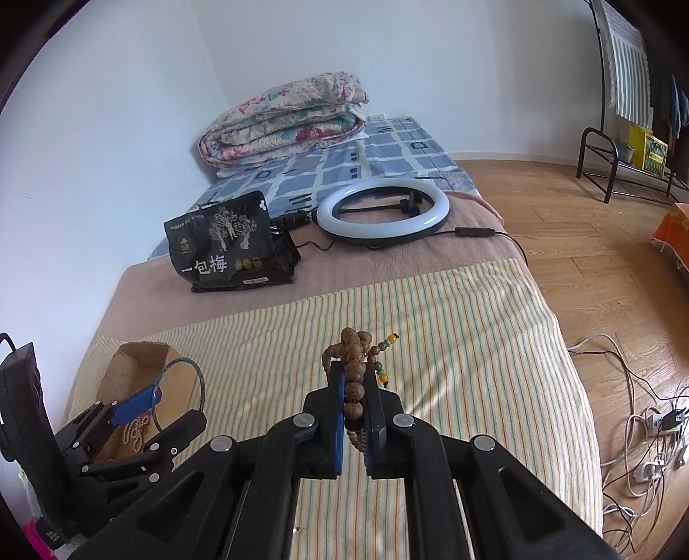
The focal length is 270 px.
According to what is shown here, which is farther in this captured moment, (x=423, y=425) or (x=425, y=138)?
(x=425, y=138)

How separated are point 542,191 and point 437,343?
132.4cm

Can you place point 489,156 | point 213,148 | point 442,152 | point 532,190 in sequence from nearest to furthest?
point 442,152, point 213,148, point 532,190, point 489,156

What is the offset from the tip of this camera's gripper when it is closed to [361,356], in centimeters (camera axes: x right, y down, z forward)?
(0.6, -0.9, -0.5)

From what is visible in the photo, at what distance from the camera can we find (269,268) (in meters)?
0.39

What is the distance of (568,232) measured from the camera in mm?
799

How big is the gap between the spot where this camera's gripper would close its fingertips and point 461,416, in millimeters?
170

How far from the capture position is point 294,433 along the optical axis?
0.07 meters

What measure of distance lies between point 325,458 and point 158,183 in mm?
1099

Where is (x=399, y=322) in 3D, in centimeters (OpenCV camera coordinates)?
(6.3, 2.9, 31.3)

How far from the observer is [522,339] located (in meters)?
0.26

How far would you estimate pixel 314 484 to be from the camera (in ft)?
0.70

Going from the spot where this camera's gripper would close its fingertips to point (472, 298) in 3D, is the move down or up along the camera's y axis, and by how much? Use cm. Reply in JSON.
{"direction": "up", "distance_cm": 3.7}

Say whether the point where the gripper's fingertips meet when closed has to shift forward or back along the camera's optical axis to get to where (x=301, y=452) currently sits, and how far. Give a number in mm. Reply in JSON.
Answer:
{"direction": "back", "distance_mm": 59}

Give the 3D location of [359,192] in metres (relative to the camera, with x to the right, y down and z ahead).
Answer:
(0.028, -0.234, 0.552)

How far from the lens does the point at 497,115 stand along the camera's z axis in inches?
44.13

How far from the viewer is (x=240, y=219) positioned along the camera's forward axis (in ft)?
1.20

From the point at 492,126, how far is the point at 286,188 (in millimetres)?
1367

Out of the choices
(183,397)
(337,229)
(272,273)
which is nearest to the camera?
(183,397)

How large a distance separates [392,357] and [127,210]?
3.021 ft

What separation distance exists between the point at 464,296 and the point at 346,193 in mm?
356

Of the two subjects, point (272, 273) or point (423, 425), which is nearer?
point (423, 425)

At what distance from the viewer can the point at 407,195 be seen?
0.51 metres

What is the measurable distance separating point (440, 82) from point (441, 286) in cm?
143.8

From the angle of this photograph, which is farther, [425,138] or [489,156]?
[489,156]

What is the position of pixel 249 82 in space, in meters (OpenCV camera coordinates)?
(-0.560, -1.237, 1.062)

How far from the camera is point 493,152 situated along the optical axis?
131.6 centimetres
